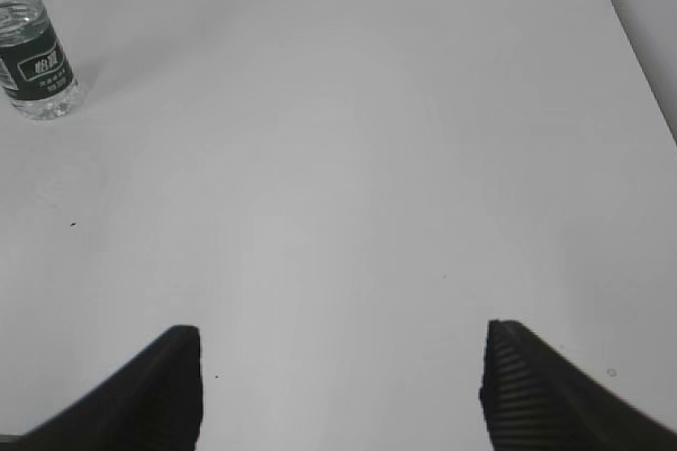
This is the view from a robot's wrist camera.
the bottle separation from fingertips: 17.4 inches
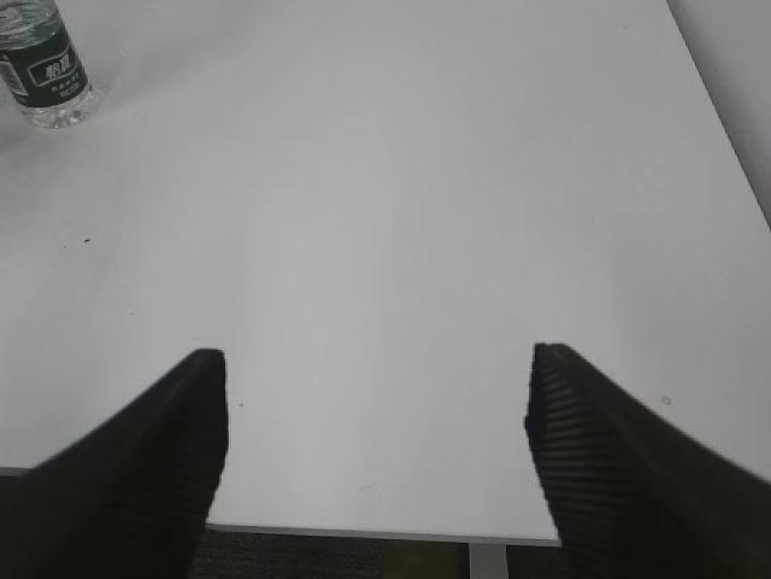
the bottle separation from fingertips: 17.5 inches
